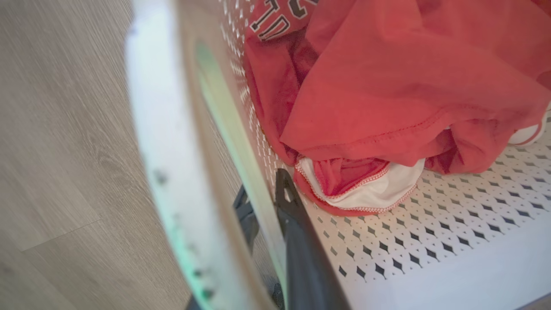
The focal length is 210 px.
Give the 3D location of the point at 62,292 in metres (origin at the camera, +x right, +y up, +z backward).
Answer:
(-0.416, -0.285, -0.386)

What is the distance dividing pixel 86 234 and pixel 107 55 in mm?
299

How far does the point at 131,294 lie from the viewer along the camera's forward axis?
397 millimetres

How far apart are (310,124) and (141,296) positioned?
1.644 ft

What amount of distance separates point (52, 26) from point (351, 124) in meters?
0.395

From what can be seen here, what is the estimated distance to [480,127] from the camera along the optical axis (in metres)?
0.136

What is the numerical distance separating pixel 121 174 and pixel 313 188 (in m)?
0.316

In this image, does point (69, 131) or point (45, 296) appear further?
point (45, 296)

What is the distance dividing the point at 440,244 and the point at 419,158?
58 millimetres

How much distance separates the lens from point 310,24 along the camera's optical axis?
0.114 metres

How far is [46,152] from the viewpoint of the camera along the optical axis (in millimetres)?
304

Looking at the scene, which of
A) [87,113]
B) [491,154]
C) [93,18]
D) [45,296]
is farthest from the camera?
[45,296]

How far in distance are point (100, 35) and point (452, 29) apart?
37.0cm

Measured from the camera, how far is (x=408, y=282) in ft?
0.390

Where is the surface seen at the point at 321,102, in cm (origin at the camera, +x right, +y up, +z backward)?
(2.6, 2.5, -11.5)

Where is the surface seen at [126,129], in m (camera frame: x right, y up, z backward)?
(-0.215, 0.027, -0.303)

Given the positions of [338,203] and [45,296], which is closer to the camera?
[338,203]

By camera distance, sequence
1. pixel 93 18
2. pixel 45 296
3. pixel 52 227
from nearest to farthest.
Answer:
pixel 93 18 < pixel 52 227 < pixel 45 296

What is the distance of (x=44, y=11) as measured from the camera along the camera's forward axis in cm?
25.7

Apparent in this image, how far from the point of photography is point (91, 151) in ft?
1.014

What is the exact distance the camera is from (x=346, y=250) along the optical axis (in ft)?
0.450

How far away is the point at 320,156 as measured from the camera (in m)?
0.137

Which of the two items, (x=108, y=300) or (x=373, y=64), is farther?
(x=108, y=300)
